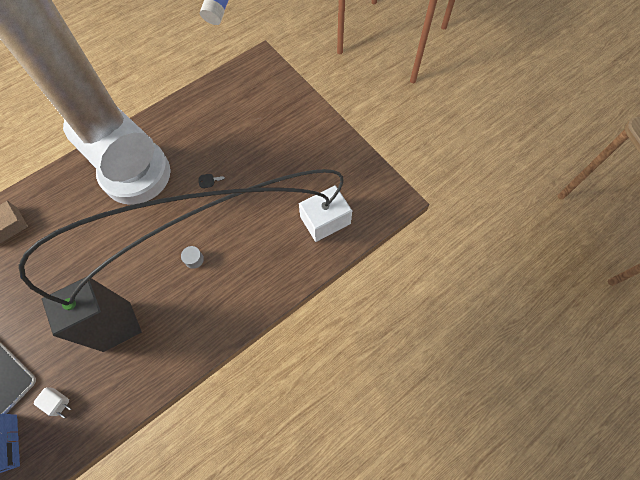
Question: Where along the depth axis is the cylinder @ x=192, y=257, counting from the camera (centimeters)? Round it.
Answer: I'd say 72 centimeters.

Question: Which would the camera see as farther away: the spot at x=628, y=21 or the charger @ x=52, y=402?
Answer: The spot at x=628, y=21 lies farther out.

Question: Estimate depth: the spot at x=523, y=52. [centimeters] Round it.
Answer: Depth: 207 centimeters.

